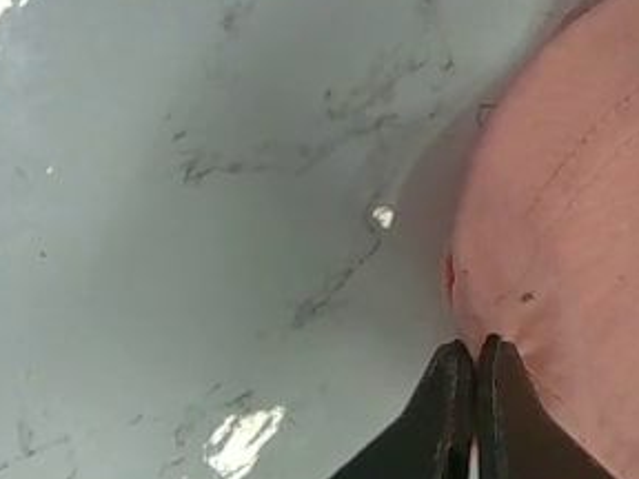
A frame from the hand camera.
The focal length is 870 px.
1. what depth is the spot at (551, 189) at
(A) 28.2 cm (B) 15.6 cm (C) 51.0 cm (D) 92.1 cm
(B) 15.6 cm
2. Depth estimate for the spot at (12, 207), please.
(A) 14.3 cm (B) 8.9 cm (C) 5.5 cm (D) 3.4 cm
(A) 14.3 cm
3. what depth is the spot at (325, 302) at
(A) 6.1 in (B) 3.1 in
(A) 6.1 in
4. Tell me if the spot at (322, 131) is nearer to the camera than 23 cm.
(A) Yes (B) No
(A) Yes
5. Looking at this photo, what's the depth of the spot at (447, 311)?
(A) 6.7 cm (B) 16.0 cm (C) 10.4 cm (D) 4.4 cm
(B) 16.0 cm
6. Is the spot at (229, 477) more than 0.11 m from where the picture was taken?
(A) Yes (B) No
(A) Yes
